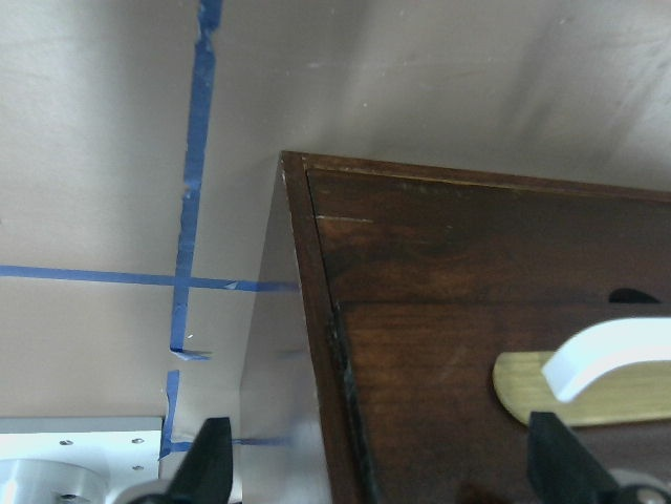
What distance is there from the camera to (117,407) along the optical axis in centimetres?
42.1

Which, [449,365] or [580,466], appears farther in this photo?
[449,365]

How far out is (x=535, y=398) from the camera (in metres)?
0.185

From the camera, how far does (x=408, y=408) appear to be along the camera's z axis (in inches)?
6.81

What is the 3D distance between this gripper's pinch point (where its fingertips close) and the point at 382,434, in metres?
0.005

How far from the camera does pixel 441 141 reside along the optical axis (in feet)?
0.953

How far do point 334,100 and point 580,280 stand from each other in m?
0.156

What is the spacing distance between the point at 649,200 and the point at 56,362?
0.446 metres

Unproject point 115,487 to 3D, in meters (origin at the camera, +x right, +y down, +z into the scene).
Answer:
(-0.229, 0.241, 0.493)

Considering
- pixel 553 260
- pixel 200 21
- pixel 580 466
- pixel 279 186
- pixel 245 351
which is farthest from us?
pixel 245 351

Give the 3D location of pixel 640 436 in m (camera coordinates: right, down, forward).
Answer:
(0.115, 0.071, 0.185)

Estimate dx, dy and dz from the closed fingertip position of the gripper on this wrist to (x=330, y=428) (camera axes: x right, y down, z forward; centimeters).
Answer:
(-1.5, 0.3, 0.6)

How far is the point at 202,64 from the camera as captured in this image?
0.238 m

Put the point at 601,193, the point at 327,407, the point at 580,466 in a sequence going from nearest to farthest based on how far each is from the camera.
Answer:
the point at 580,466 < the point at 327,407 < the point at 601,193

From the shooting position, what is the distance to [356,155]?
28.7 centimetres

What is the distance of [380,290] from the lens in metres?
0.210

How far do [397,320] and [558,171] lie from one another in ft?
0.626

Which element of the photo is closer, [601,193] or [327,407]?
[327,407]

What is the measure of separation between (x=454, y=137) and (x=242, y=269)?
16.4cm

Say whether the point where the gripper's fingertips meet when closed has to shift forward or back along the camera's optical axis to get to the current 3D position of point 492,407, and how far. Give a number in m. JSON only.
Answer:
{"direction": "forward", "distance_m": 0.020}

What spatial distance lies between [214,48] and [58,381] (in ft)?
0.983

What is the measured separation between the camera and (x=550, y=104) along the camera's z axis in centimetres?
28.7

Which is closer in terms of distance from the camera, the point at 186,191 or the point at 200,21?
the point at 200,21

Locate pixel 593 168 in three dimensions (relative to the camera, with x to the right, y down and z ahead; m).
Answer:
(0.171, -0.056, 0.327)

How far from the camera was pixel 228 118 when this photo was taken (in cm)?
25.9

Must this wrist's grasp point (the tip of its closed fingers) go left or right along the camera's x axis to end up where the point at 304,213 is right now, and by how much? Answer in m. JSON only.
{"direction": "left", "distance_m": 0.030}

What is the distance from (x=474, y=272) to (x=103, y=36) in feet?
0.668
